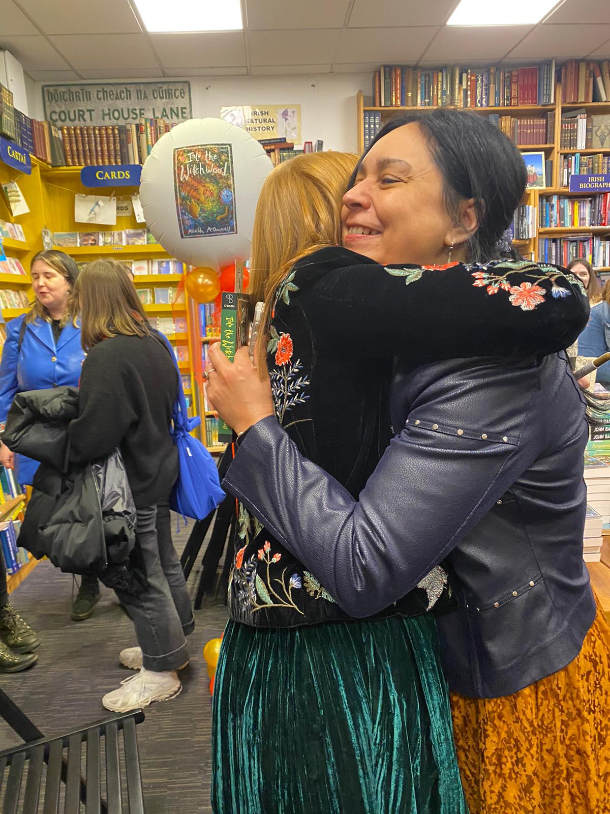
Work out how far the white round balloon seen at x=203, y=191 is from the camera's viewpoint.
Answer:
2.26 m
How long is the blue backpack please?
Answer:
0.63 m
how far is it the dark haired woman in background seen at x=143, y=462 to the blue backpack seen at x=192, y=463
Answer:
0.20 m
